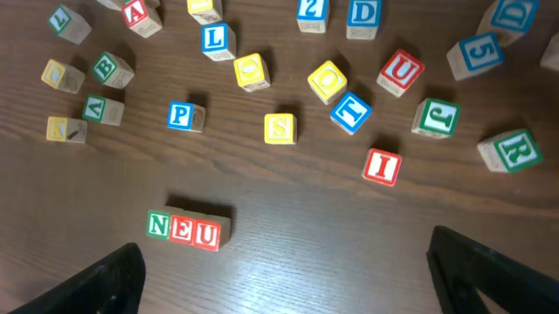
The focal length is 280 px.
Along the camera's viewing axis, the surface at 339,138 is 308mm out.
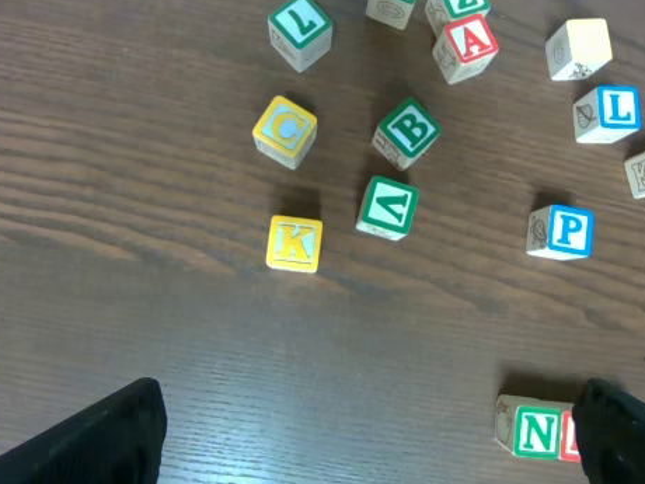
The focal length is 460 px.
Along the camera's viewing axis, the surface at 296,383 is 290mm out.
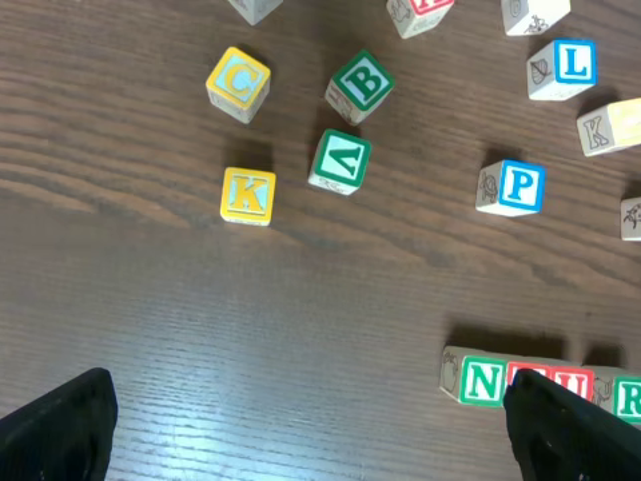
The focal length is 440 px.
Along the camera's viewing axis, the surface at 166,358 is 274mm out.
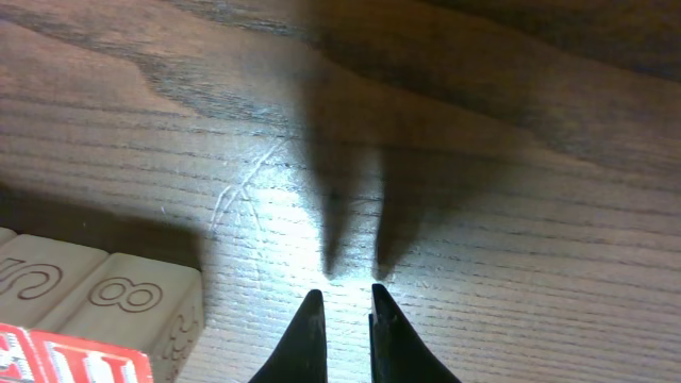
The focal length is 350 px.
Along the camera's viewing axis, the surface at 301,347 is 64mm out.
